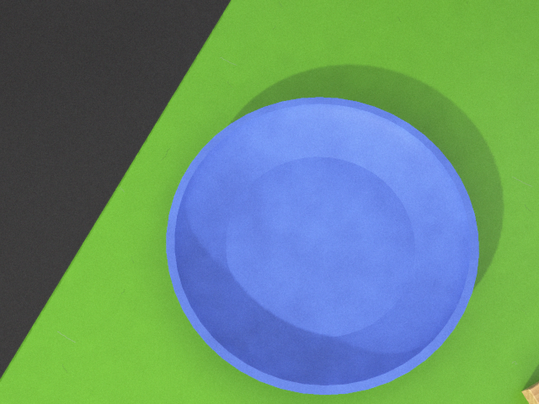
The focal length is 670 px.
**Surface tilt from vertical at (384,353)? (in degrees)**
approx. 61 degrees

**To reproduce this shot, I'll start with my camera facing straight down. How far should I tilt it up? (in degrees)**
approx. 21 degrees

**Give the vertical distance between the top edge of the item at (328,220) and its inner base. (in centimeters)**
approx. 1.8 cm

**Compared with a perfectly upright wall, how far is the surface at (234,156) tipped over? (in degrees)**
approx. 61 degrees

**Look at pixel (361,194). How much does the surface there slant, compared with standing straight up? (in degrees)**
approx. 90 degrees

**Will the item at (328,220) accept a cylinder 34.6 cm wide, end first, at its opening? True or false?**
false

